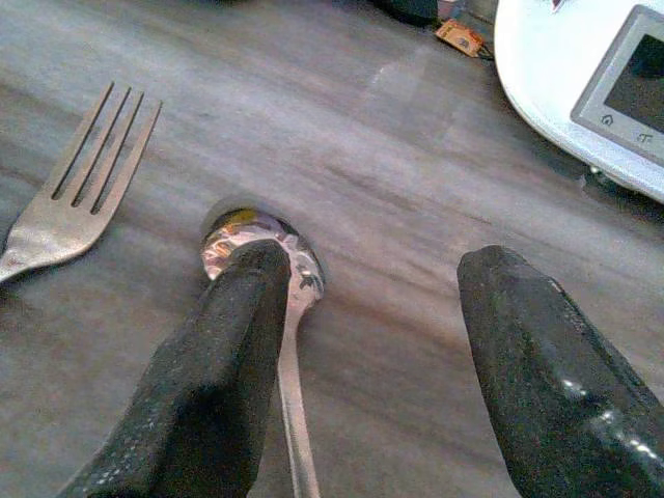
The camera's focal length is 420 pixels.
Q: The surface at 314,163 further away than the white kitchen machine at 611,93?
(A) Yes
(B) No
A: B
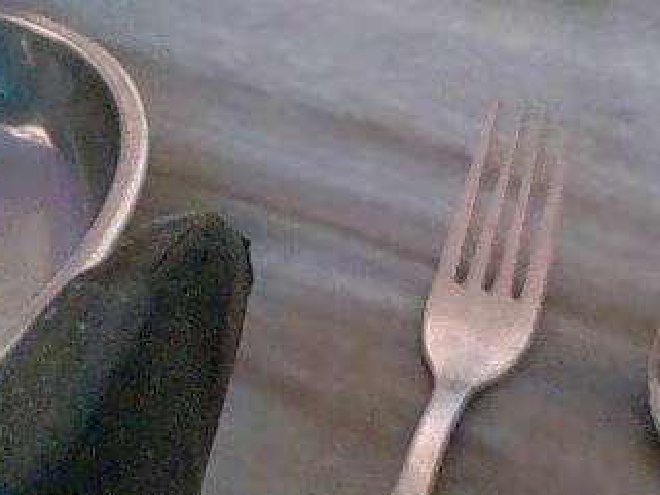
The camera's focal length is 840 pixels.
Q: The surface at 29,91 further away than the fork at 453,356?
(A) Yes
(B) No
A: A
